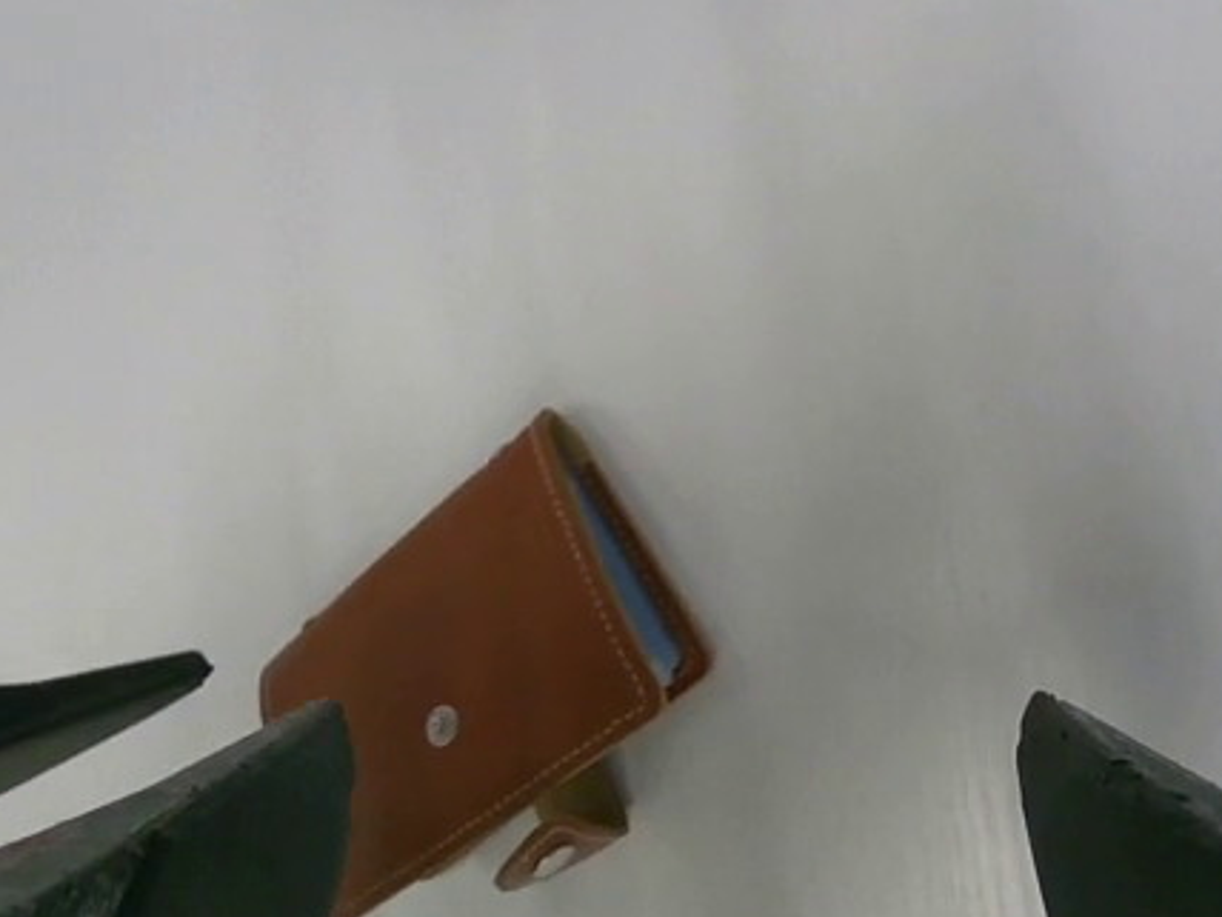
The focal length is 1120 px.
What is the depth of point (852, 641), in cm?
23.7
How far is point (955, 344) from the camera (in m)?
0.23
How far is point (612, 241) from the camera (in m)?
0.26
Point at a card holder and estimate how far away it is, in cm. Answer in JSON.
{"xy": [518, 635], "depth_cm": 24.4}
